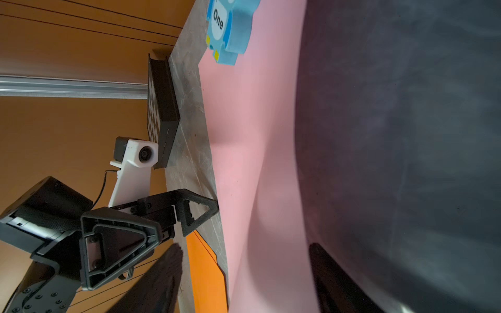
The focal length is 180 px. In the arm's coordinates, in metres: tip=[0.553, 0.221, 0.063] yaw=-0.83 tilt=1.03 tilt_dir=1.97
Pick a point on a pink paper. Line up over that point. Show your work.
Pink paper: pixel (248, 91)
Where the gripper would land: (304, 225)
Error right in the image ~ -0.068 m
Error up in the image ~ 0.090 m
Image right, in the arm's axes = (cos(yaw), sin(yaw)) = (cos(-0.83), sin(-0.83)) = (0.675, -0.738)
Image up, in the arm's axes = (-sin(yaw), cos(yaw)) = (0.738, 0.675)
Move = error right * image right + error up * image up = -0.068 * (0.675, -0.738) + 0.090 * (0.738, 0.675) = (0.021, 0.111) m
New position = tip + move = (0.553, 0.221) + (0.021, 0.111) = (0.574, 0.332) m
Distance to move = sqrt(0.021**2 + 0.111**2) = 0.113 m
Lined up before moving (within 0.02 m)? 0.113 >= 0.02, so no
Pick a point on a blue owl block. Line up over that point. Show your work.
Blue owl block: pixel (228, 13)
Where the gripper would land: (304, 225)
Error right in the image ~ -0.067 m
Error up in the image ~ 0.144 m
Image right, in the arm's axes = (cos(yaw), sin(yaw)) = (cos(-0.83), sin(-0.83)) = (0.675, -0.738)
Image up, in the arm's axes = (-sin(yaw), cos(yaw)) = (0.738, 0.675)
Move = error right * image right + error up * image up = -0.067 * (0.675, -0.738) + 0.144 * (0.738, 0.675) = (0.061, 0.147) m
New position = tip + move = (0.553, 0.221) + (0.061, 0.147) = (0.614, 0.368) m
Distance to move = sqrt(0.061**2 + 0.147**2) = 0.159 m
Lined up before moving (within 0.02 m)? 0.159 >= 0.02, so no
